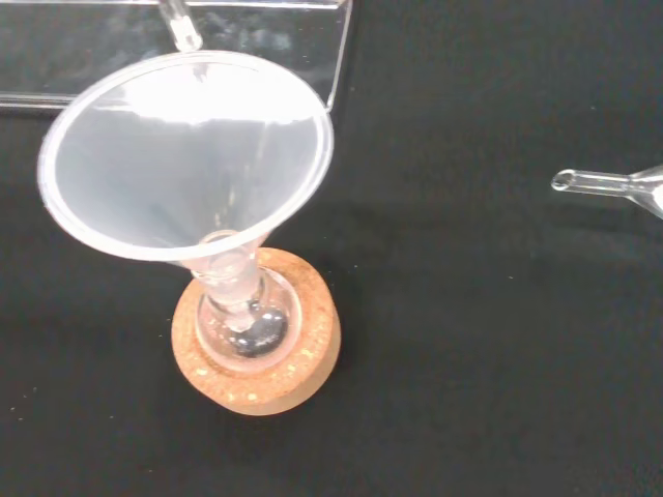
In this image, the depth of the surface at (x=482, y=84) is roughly 38.1 centimetres.
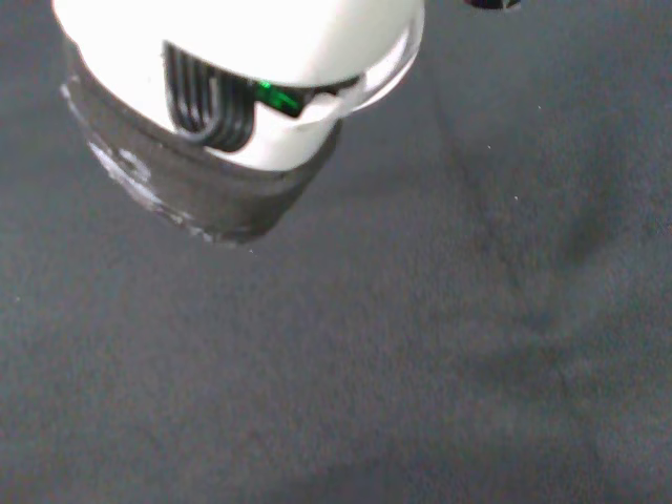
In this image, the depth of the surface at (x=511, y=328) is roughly 19.9 centimetres.
